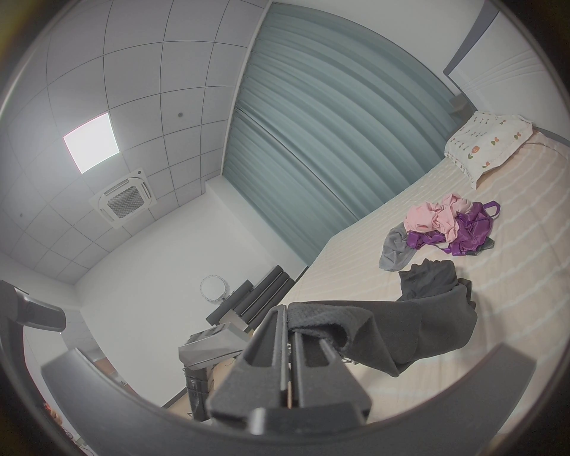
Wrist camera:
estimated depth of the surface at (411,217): 0.49 m
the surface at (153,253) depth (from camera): 2.47 m
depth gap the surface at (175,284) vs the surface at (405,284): 2.02 m
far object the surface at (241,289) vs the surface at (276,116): the surface at (241,289)
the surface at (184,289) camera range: 2.47 m
